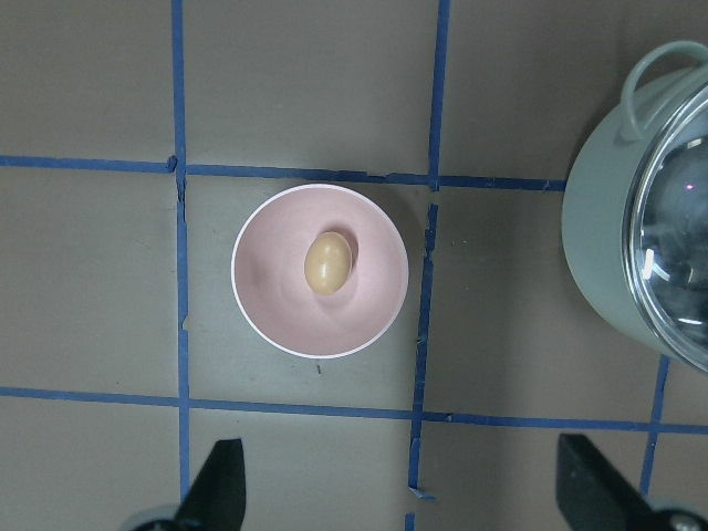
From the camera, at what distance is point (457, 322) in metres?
0.504

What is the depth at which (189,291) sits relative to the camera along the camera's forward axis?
1.663ft

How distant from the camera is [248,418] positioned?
1.733 ft

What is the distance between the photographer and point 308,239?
0.488 m

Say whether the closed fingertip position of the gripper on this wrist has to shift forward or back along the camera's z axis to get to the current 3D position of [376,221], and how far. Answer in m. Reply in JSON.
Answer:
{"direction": "forward", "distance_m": 0.287}

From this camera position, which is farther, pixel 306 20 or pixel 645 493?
pixel 645 493

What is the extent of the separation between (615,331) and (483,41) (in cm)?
30.2

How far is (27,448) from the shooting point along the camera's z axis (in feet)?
1.777

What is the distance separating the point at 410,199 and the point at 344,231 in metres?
0.070

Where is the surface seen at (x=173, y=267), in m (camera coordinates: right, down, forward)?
(-0.182, 0.003, 0.503)

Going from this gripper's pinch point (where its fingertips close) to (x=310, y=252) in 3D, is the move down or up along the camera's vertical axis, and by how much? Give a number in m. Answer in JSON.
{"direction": "up", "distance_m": 0.069}

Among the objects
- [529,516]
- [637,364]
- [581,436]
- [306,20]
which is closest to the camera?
[581,436]

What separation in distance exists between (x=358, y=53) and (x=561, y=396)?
15.16 inches

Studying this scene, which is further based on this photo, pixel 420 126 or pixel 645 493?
pixel 645 493

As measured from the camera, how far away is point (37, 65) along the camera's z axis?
18.58 inches

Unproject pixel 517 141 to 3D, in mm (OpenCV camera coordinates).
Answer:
(146, -114, 471)

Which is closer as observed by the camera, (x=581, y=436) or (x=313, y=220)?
(x=581, y=436)

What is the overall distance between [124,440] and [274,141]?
34.9 centimetres

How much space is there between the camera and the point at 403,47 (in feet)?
1.510

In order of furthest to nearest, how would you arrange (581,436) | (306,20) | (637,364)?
(637,364)
(306,20)
(581,436)

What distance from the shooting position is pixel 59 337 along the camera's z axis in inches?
20.41

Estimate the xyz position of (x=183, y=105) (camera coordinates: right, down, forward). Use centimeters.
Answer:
(-16.3, -14.8, 47.5)

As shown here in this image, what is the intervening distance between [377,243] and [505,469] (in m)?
0.274

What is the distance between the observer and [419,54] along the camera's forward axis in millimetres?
461

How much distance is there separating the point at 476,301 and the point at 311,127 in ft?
0.751

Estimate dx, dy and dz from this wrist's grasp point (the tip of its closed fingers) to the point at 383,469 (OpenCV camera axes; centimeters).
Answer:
(1.4, 15.5, 37.3)

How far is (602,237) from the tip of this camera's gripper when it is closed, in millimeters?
296
